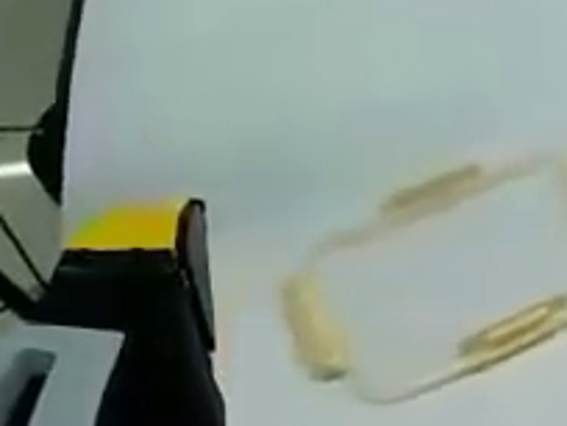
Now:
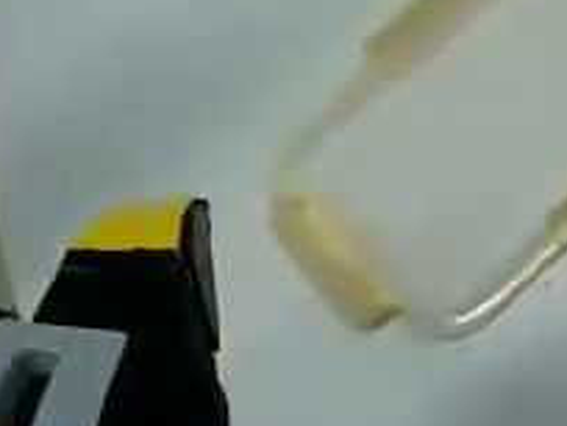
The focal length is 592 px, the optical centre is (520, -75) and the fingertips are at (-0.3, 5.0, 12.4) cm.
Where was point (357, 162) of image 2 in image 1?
[347, 275]
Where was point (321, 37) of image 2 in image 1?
[343, 187]
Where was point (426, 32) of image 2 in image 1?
[423, 204]
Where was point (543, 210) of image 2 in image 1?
[459, 340]
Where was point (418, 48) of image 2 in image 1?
[414, 213]
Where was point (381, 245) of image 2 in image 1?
[347, 331]
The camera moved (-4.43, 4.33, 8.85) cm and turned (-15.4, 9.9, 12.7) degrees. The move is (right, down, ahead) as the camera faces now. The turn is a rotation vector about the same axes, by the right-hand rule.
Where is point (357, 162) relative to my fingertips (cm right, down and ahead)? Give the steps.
In image 1: (347, 275)
Lens distortion: too large to triangulate
Estimated depth ≈ 21.8 cm
Right of the camera ≈ -6.5 cm
Down from the camera ≈ 9.5 cm
Offset = (right, down, depth) − fingertips = (-6.5, 9.5, 21.8) − (-0.3, 5.0, 12.4) = (-6.2, 4.5, 9.4) cm
Is that point where the fingertips would close? no
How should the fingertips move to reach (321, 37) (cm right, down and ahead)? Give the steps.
In image 1: (343, 187)
Lens distortion: too large to triangulate
Estimated depth ≈ 26.0 cm
Right of the camera ≈ -9.2 cm
Down from the camera ≈ 5.2 cm
Offset = (right, down, depth) − fingertips = (-9.2, 5.2, 26.0) − (-0.3, 5.0, 12.4) = (-8.9, 0.2, 13.6) cm
Is that point where the fingertips would close? no
